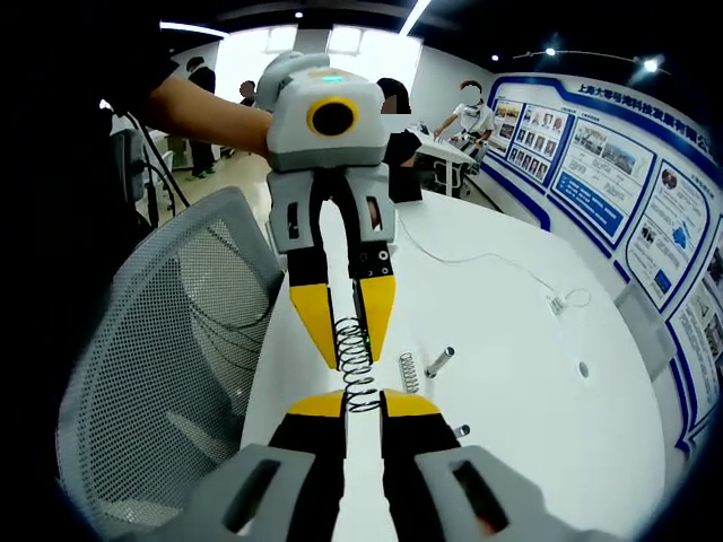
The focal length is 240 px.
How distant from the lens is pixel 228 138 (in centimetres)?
20.7

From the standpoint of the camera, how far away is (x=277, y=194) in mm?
140

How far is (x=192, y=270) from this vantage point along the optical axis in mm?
221

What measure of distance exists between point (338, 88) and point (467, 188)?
14.078ft

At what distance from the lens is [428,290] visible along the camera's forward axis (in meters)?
0.40

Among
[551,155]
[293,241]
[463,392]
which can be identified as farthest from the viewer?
[551,155]

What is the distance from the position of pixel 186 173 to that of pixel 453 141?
11.930 feet

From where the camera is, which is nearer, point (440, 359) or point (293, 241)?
point (293, 241)

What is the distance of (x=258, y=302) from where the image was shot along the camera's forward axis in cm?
32.9

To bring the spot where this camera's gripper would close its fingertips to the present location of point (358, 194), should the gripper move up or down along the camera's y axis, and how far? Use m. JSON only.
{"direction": "up", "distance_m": 0.116}

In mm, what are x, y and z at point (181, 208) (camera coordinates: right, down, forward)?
(-1853, -715, 1785)

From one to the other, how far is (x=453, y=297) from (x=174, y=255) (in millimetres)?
420

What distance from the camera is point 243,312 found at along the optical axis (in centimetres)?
30.0

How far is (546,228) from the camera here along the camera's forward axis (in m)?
2.18

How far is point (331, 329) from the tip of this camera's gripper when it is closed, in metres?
0.04

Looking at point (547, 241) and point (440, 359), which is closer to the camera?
point (440, 359)

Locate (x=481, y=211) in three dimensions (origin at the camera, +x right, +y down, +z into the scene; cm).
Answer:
(42.6, -24.9, 77.8)

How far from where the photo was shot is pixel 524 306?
1.387ft

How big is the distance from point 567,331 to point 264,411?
602mm

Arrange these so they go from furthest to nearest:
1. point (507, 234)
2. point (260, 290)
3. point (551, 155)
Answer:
point (551, 155) > point (507, 234) > point (260, 290)

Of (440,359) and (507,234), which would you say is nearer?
(440,359)

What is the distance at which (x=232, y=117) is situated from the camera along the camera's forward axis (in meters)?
0.19

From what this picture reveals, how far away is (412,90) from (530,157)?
2.42 metres

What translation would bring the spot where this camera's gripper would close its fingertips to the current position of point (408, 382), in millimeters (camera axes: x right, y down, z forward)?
(48, 64, 143)

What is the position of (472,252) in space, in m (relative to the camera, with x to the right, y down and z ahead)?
(0.258, -0.065, 0.533)

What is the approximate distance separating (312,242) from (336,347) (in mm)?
62

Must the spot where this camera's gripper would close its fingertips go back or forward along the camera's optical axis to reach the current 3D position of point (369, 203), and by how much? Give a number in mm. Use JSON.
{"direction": "forward", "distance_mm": 24}
